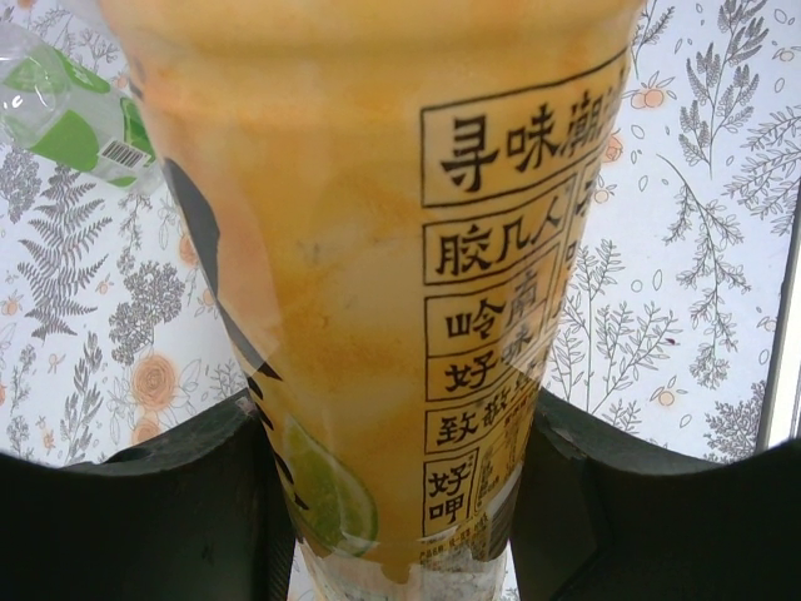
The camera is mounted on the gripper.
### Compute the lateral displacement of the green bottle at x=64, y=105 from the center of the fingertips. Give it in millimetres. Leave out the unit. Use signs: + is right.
-201

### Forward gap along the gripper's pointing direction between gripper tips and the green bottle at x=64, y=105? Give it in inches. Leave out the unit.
8

